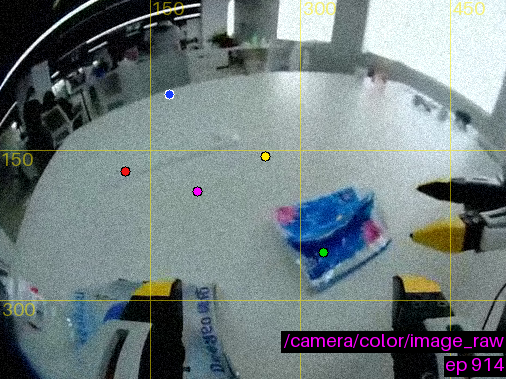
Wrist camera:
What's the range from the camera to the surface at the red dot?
347 mm.

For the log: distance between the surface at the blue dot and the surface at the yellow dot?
612 mm.

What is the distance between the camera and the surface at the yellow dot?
347 mm.

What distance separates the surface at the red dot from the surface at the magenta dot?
193 mm.

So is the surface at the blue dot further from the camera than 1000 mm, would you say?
No.

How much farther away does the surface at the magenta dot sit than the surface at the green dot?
91 mm.

